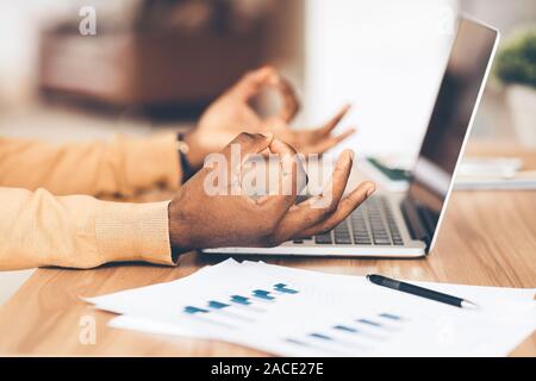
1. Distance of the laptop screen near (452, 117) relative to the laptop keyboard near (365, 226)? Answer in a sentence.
My estimate is 16.7 cm.
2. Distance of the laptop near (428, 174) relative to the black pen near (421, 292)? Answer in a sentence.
My estimate is 33.4 cm.
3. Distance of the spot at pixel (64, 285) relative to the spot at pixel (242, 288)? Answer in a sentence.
My estimate is 17.1 cm.
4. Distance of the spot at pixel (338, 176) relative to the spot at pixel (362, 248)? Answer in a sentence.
My estimate is 11.5 cm.
